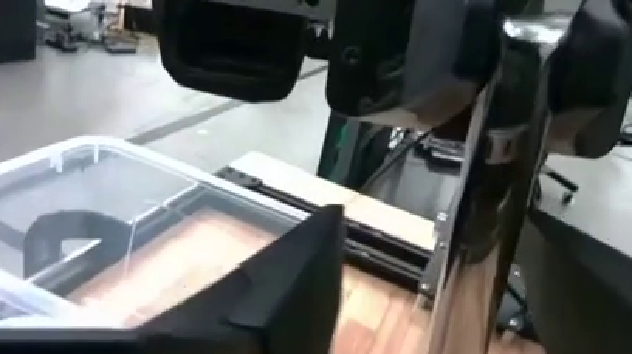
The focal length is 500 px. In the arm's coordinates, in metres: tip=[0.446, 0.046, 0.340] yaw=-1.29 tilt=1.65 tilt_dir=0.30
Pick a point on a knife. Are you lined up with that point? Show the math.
Knife: pixel (477, 254)
Where the gripper would land if it went straight down: (433, 237)
Gap right in the picture ≈ 0.005 m
Gap up in the picture ≈ -0.017 m
Picture right, in the arm's axes = (cos(yaw), sin(yaw)) = (cos(-1.29), sin(-1.29)) = (0.277, -0.961)
Picture up, in the arm's axes = (-sin(yaw), cos(yaw)) = (0.961, 0.277)
Move = gap right × picture right + gap up × picture up = 0.005 × (0.277, -0.961) + (-0.017) × (0.961, 0.277) = (-0.015, -0.010) m
Target = tip + move = (0.446, 0.046) + (-0.015, -0.010) = (0.431, 0.036) m
Distance to move = √((-0.015)² + (-0.010)²) = 0.018 m
Lined up (within 0.02 m)? 0.018 < 0.02, so yes
